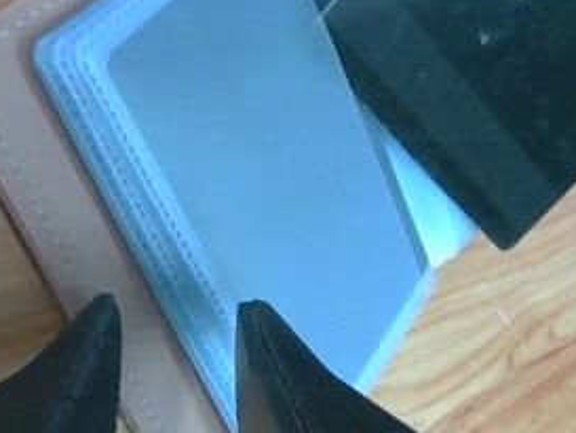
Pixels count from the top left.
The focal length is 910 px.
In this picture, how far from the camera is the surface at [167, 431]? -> It's roughly 6.5 inches from the lens.
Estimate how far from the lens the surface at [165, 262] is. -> The surface at [165, 262] sits about 5.9 inches away.
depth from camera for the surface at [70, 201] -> Its depth is about 5.7 inches.
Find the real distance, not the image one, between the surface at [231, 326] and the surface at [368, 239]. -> About 1.6 inches apart.
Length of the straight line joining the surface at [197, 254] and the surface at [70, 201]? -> Straight line: 0.9 inches.
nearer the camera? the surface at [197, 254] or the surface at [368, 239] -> The surface at [197, 254].
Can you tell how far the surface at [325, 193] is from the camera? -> I'd say 7.0 inches.
